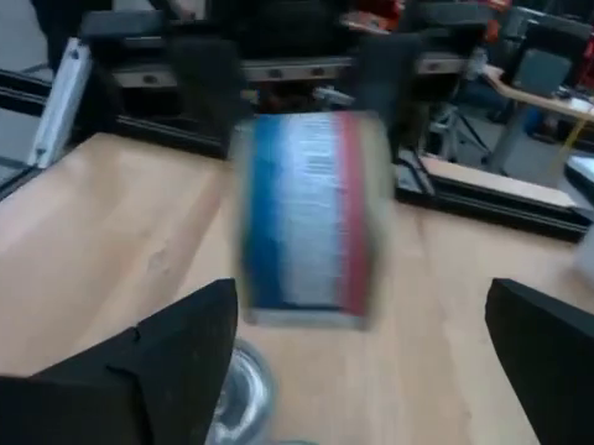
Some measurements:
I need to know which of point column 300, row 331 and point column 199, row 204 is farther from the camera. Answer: point column 199, row 204
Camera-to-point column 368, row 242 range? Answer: 116 mm
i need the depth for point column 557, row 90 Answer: 1925 mm
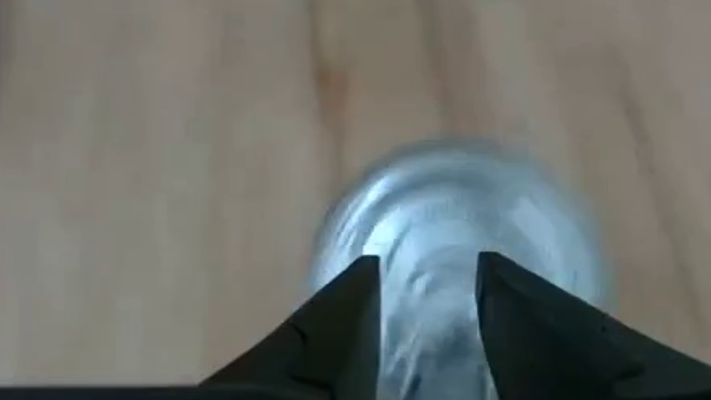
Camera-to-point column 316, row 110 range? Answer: 206 mm
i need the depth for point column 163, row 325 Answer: 183 mm
